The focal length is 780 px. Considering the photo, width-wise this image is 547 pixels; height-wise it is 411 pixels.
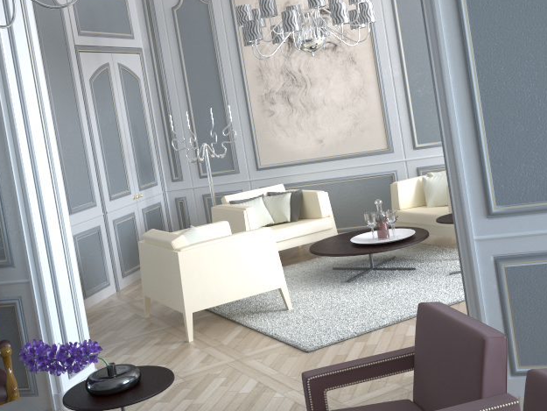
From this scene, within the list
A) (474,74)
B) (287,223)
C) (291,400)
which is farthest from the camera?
(287,223)

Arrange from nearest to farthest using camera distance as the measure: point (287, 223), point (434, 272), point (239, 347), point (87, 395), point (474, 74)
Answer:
1. point (87, 395)
2. point (474, 74)
3. point (239, 347)
4. point (434, 272)
5. point (287, 223)

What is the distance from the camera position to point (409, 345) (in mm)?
4068

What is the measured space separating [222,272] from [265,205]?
1896mm

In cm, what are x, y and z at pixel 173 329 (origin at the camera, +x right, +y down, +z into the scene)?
(-64, 80, 507)

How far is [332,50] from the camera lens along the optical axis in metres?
6.88

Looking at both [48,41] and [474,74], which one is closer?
[474,74]

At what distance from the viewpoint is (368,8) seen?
17.5ft

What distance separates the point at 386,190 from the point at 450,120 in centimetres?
382

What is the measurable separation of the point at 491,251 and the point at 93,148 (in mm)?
4023

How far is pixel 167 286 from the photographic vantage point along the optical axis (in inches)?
196

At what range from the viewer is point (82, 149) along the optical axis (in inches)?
245

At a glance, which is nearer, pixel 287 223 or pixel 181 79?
pixel 287 223

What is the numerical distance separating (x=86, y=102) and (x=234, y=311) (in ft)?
7.48

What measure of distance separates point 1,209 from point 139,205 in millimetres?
3212

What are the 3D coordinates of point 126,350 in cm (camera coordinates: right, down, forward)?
(-90, 88, 479)

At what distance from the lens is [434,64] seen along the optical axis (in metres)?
3.13

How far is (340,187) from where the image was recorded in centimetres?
708

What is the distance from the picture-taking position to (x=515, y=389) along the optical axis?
10.7 ft

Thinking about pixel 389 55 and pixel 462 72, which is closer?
pixel 462 72

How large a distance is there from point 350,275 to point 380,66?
2061mm

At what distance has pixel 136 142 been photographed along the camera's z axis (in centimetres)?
712

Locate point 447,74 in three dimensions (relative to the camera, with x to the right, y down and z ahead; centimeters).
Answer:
(70, -53, 311)
